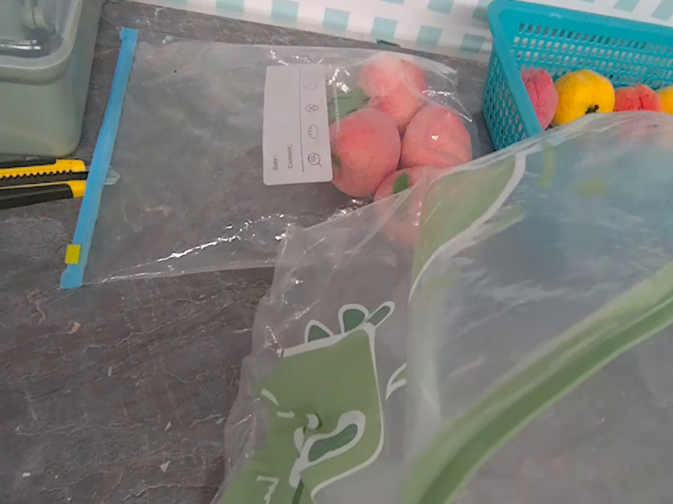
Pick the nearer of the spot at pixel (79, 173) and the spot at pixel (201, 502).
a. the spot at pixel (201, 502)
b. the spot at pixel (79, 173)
a

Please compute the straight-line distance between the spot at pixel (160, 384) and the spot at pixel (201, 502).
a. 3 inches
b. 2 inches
a

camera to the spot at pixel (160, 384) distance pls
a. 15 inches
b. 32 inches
a

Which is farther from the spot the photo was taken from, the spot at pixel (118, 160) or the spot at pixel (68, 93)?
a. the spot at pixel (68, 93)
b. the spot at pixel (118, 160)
b

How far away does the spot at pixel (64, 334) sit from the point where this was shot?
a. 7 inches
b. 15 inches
b

